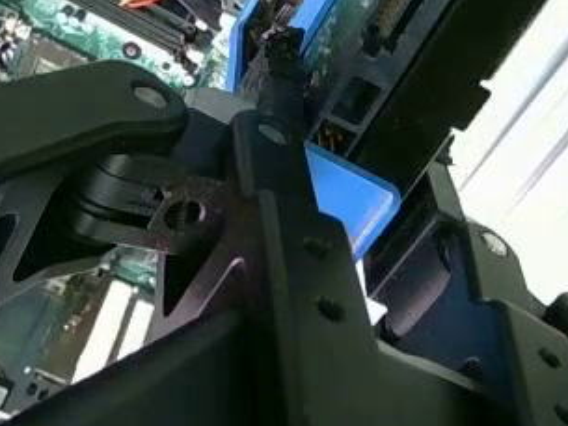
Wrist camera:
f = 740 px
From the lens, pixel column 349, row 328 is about three inches away.
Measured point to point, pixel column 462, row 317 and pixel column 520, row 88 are fifteen inches apart.
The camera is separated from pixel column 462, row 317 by four inches.
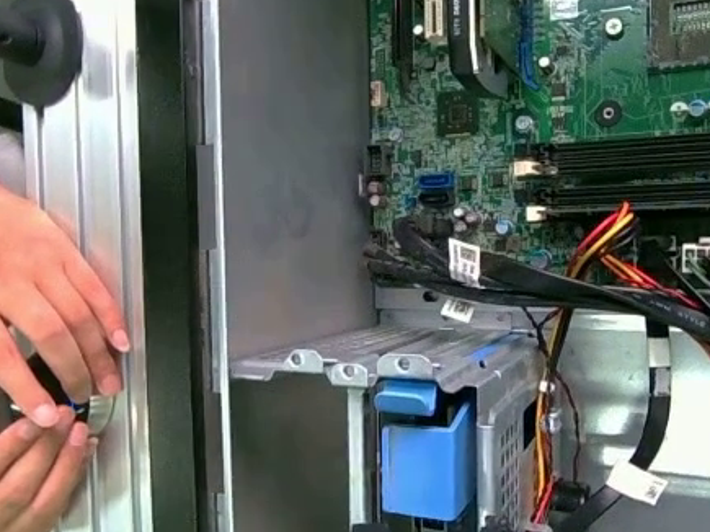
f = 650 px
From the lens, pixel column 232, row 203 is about nine inches away.
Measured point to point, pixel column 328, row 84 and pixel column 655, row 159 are six inches apart.
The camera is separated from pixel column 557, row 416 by ten inches.
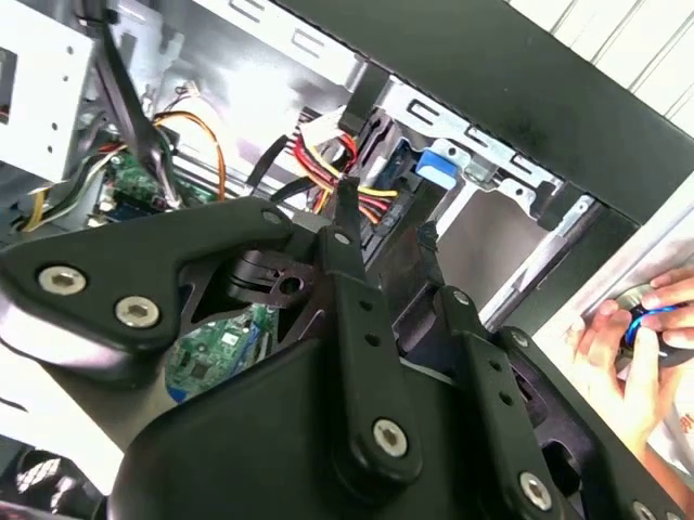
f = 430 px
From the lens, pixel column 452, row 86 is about six inches away.
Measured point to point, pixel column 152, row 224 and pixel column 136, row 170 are eleven inches apart.
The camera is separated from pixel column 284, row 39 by six inches.
